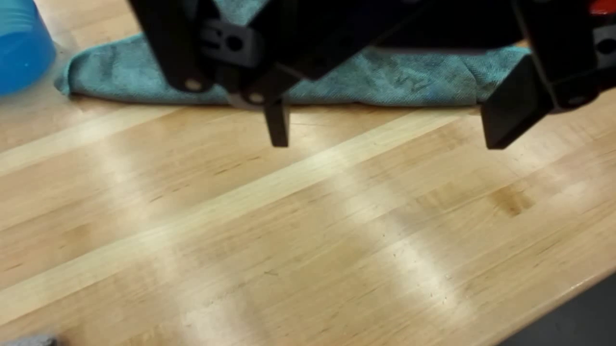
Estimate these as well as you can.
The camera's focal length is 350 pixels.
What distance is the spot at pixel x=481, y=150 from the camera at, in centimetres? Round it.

26

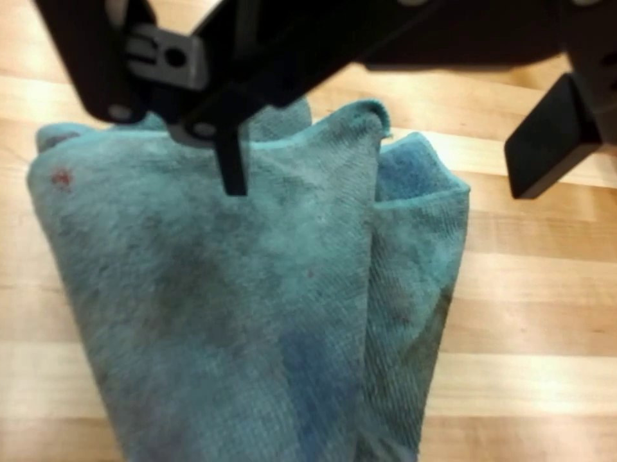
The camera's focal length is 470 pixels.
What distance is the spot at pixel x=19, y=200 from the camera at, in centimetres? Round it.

19

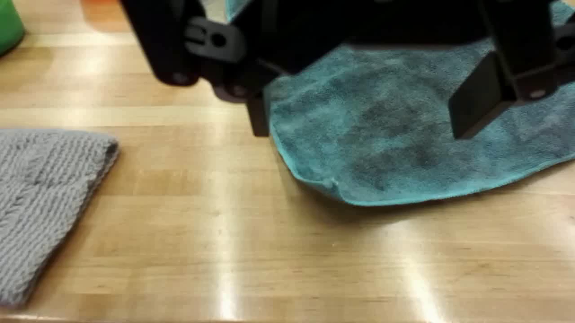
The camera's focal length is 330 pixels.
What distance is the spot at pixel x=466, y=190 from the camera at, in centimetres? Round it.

21

